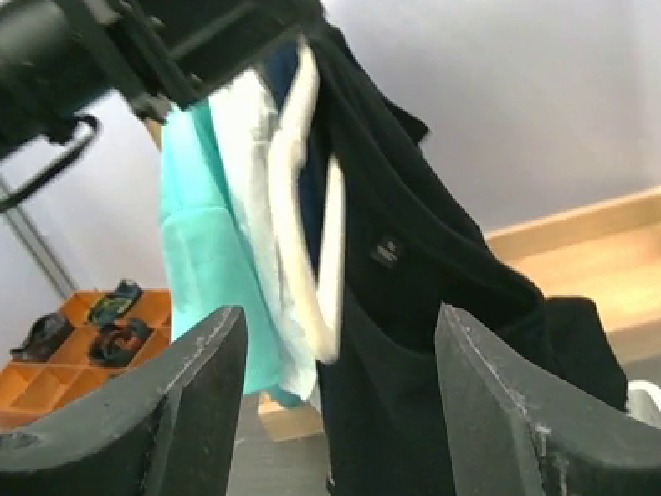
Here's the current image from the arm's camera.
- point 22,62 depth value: 28.0 cm
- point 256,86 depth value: 45.6 cm
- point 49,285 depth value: 120.8 cm
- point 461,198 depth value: 95.6 cm
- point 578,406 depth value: 8.6 cm
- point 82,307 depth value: 113.4 cm
